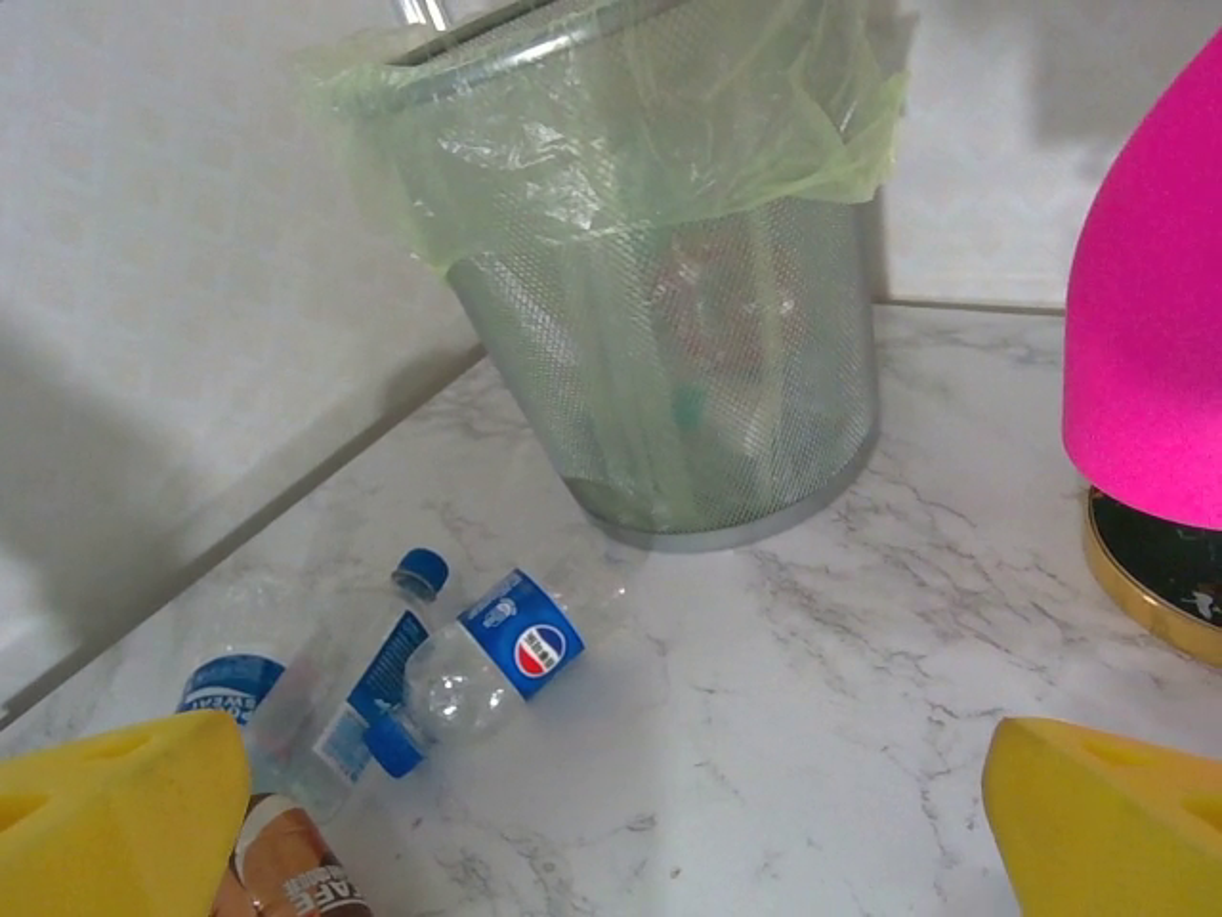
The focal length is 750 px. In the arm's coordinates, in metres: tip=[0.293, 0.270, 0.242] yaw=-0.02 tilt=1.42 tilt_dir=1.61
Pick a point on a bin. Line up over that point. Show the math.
Bin: at (669, 287)
Where the gripper would land: below the picture
Gap right in the picture: about 0.009 m
Gap up in the picture: about 0.262 m
Picture right, in the arm's axes = (cos(yaw), sin(yaw)) = (cos(-0.02), sin(-0.02)) = (1.000, -0.020)
Picture up, in the arm's axes = (-sin(yaw), cos(yaw)) = (0.020, 1.000)
Move = gap right * picture right + gap up * picture up = 0.009 * (1.000, -0.020) + 0.262 * (0.020, 1.000) = (0.014, 0.262) m
Target = tip + move = (0.293, 0.270) + (0.014, 0.262) = (0.307, 0.532) m
Distance to move = sqrt(0.014^2 + 0.262^2) = 0.262 m
Lined up to begin with (within 0.02 m)? 0.262 >= 0.02, so no
